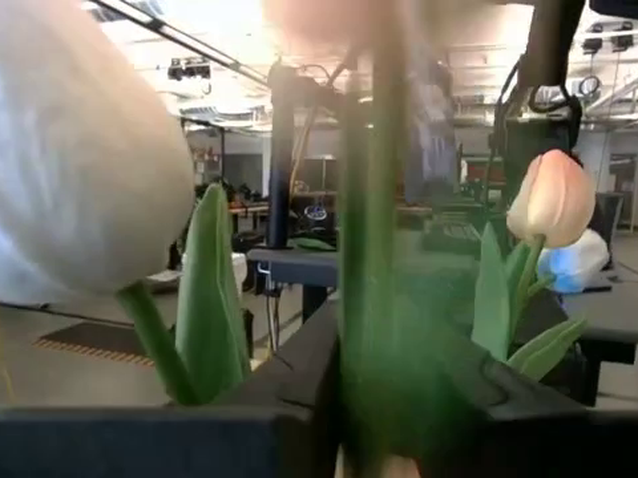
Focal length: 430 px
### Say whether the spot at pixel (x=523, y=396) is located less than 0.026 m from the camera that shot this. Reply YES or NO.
NO

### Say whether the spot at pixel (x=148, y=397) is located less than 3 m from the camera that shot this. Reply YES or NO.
YES

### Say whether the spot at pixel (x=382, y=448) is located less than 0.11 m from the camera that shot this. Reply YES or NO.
YES

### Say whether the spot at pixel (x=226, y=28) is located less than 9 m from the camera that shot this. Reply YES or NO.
YES

